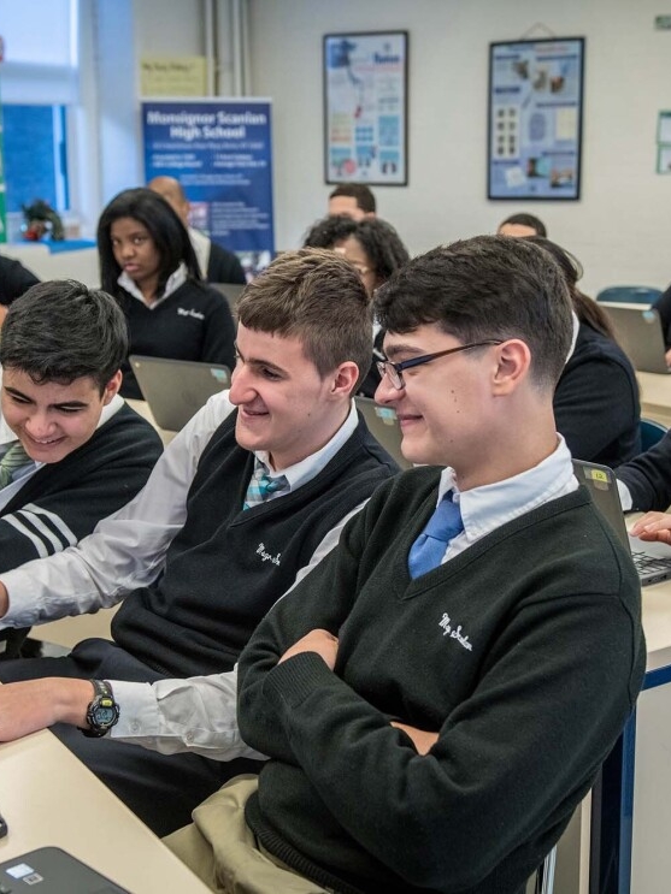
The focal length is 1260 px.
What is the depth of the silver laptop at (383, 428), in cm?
283.0
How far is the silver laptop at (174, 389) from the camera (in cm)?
337.1
